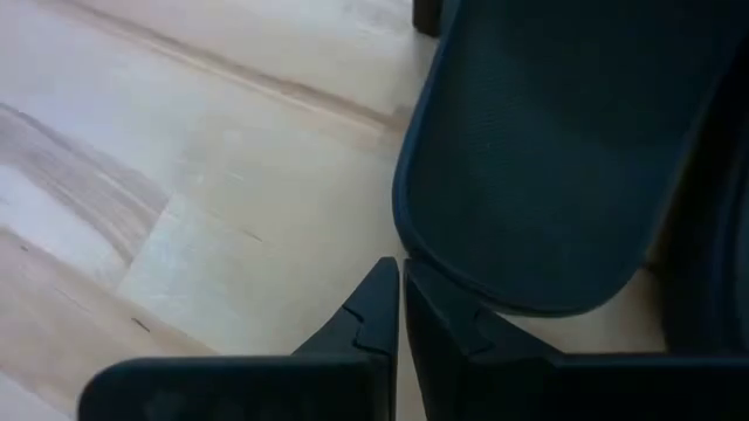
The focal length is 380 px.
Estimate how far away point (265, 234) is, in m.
0.139
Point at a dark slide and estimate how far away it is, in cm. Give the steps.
Position in the image: (574, 83)
Endpoints: (432, 69), (679, 178)
Span in pixels = sqrt((679 - 432)**2 + (178 - 69)**2) = 270 px
True span ~ 8.2 cm
Distance = focal length * true span / span in pixels = 380 * 8.2 / 270 = 11.5 cm
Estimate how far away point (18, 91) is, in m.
0.167
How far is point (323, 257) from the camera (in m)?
0.134
